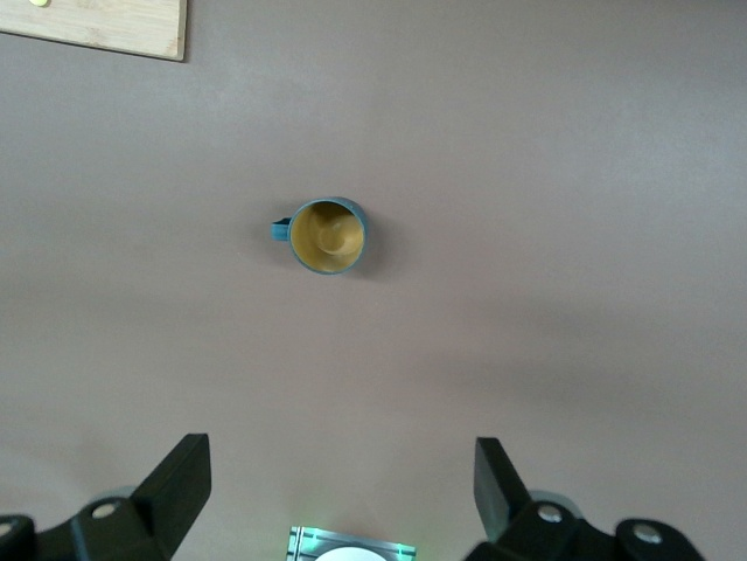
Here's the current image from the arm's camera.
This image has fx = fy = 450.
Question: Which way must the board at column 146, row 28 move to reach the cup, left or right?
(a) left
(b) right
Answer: (b) right

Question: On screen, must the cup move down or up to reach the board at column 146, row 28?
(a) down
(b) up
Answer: (b) up

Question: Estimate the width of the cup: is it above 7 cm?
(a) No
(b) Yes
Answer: (b) Yes

